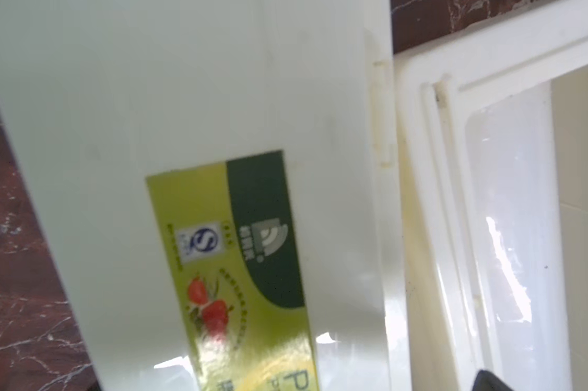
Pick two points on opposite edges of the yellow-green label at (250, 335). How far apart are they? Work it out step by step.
Real size ≈ 2.7 cm
Edge pixels: (192, 346), (308, 326)
Apparent size = √((308 − 192)² + (346 − 326)²) = 118 px
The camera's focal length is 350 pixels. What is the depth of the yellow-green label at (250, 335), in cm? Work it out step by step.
Depth = focal length × real size / apparent size = 350 × 2.7 / 118 = 8.0 cm
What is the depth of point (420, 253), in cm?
11.5
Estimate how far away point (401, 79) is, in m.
0.096
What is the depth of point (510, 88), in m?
0.104
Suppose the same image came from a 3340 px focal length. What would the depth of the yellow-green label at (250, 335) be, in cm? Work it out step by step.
Depth = focal length × real size / apparent size = 3340 × 2.7 / 118 = 76.4 cm
